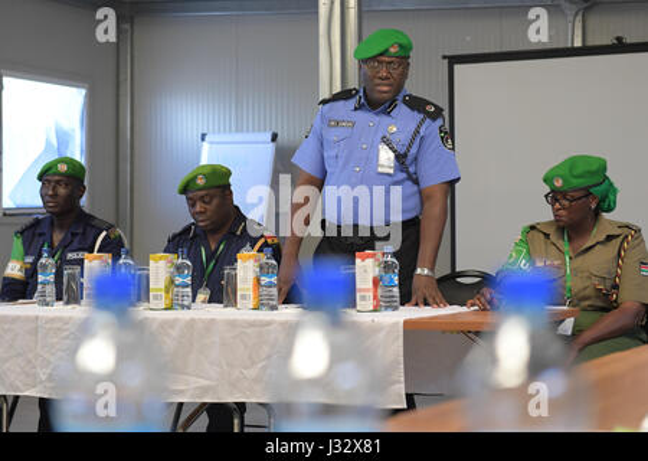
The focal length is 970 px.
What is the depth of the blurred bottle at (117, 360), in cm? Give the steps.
Edge pixels: (113, 270), (113, 432)
Real size ≈ 31.2 cm
Size in pixels = 432 − 270 = 162 px
Depth = focal length × real size / size in pixels = 970 × 31.2 / 162 = 186.8 cm
